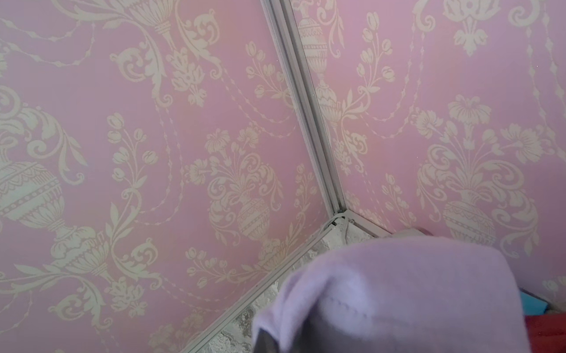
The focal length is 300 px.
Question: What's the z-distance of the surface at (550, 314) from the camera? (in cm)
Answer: The depth of the surface at (550, 314) is 39.3 centimetres.

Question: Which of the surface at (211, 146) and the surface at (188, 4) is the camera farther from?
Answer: In this photo, of the surface at (211, 146) and the surface at (188, 4), the more distant one is the surface at (211, 146).

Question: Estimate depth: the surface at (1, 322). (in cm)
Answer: From the viewpoint of this photo, the surface at (1, 322) is 46.4 centimetres away.

